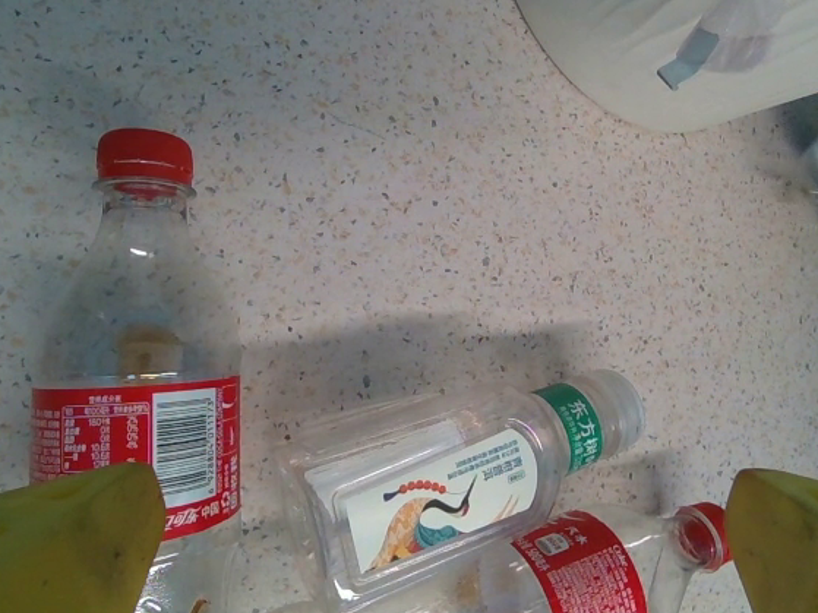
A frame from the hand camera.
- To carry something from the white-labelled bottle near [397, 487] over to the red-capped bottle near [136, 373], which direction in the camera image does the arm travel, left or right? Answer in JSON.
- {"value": "left"}
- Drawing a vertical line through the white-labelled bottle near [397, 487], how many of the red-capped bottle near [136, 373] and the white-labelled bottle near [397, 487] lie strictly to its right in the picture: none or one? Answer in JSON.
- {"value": "none"}
